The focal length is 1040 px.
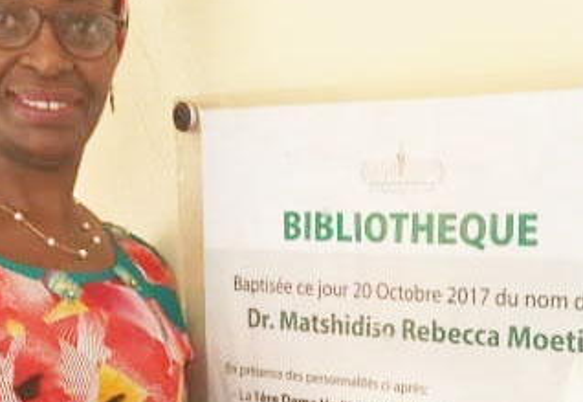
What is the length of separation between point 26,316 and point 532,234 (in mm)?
565

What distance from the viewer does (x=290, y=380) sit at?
1343 mm

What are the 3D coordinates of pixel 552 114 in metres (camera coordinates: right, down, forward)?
(0.28, -0.09, 1.09)

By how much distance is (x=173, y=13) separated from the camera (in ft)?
4.88

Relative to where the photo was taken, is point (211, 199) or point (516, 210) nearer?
point (516, 210)

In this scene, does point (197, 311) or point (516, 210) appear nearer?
point (516, 210)

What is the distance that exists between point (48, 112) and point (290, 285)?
354 millimetres

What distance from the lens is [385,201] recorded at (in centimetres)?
123

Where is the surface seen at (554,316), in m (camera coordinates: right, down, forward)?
(0.28, 0.12, 1.08)

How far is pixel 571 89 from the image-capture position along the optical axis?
1.07 metres

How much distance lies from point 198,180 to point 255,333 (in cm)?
22

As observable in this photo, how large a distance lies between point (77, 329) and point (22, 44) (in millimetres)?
323

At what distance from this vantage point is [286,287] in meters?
1.34

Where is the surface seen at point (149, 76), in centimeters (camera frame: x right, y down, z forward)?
(-20, -17, 153)

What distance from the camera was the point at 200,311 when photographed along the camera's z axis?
145cm

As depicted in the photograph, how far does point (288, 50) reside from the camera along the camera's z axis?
4.41ft

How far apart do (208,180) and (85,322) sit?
0.29 meters

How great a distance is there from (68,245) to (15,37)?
25 cm

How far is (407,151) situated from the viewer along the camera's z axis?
1204 mm

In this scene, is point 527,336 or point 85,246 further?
point 85,246

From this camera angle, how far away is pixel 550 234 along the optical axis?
1.09 meters
